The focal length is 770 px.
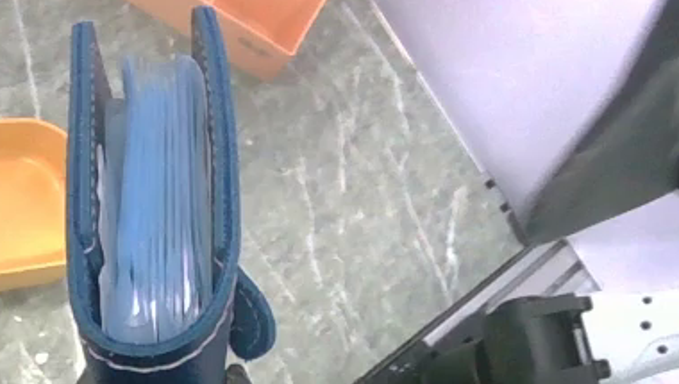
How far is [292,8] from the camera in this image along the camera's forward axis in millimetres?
687

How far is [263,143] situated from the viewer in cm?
66.0

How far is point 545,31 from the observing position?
819mm

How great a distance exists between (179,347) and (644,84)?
0.506 feet

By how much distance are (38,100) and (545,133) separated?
1.726ft

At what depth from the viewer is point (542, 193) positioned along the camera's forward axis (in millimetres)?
194

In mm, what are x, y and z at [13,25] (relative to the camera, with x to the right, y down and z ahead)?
(-240, -123, 553)

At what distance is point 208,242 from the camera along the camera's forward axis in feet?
0.313

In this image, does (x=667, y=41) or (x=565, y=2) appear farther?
(x=565, y=2)

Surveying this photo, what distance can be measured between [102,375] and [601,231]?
0.835 m

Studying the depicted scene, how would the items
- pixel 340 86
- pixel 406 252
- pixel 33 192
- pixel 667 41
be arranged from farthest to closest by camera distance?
pixel 340 86 > pixel 406 252 > pixel 33 192 > pixel 667 41

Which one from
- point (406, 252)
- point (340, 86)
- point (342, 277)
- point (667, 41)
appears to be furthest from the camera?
point (340, 86)

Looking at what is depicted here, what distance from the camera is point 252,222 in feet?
2.017

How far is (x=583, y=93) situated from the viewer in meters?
0.815

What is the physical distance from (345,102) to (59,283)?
0.356 meters

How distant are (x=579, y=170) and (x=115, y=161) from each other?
0.125 metres

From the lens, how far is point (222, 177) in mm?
102

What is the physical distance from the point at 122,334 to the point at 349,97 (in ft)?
2.251

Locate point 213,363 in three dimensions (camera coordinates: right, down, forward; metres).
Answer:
(-0.015, 0.021, 0.091)

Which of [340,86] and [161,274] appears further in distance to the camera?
[340,86]

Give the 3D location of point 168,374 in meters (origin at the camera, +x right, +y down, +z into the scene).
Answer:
(-0.019, 0.021, 0.085)

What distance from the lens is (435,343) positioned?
68.0 cm

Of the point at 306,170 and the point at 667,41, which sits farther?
the point at 306,170
